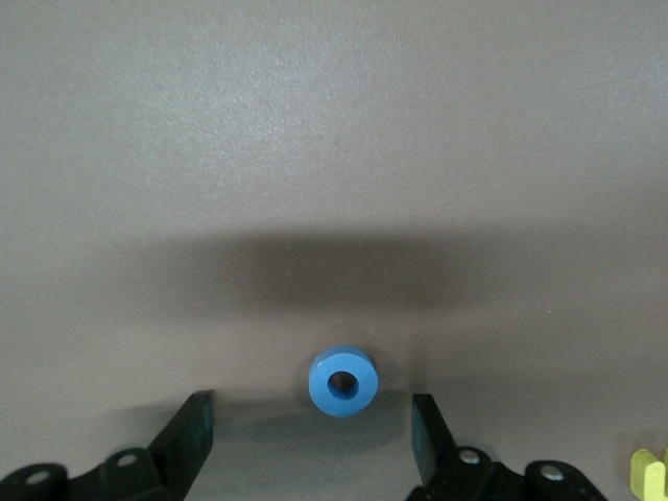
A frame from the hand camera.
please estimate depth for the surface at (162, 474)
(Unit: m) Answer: The distance from the camera to the surface at (162, 474) is 0.113 metres.
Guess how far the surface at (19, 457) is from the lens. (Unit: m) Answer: From the lens, the surface at (19, 457) is about 0.146 metres away.
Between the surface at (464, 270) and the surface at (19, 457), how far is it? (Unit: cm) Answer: The straight-line distance between the surface at (19, 457) and the surface at (464, 270) is 17.6 centimetres.
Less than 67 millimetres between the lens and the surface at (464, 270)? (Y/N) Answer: N
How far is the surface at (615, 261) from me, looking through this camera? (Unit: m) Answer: The z-distance from the camera to the surface at (615, 261) is 0.151 metres.
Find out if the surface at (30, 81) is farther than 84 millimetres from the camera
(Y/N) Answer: Y
